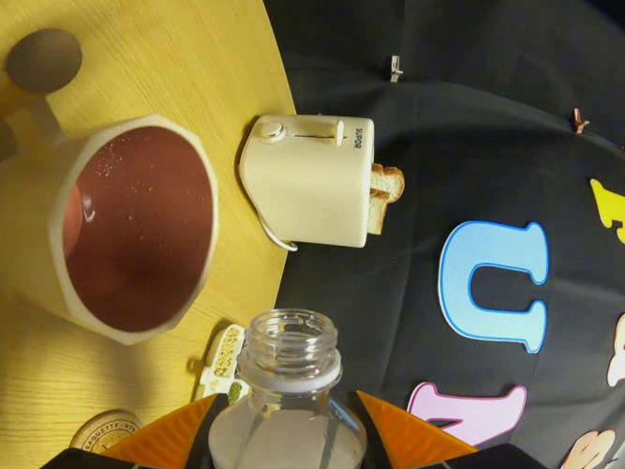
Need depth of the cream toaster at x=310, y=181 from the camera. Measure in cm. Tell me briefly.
Around 34.5 cm.

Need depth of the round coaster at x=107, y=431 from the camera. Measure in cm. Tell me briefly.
Around 14.2 cm.

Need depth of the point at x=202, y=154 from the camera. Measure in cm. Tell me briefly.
Around 9.7 cm.

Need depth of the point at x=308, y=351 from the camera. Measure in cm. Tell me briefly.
Around 8.7 cm.

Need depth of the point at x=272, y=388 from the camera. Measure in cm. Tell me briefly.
Around 8.4 cm.

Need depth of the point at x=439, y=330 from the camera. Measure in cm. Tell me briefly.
Around 53.9 cm.

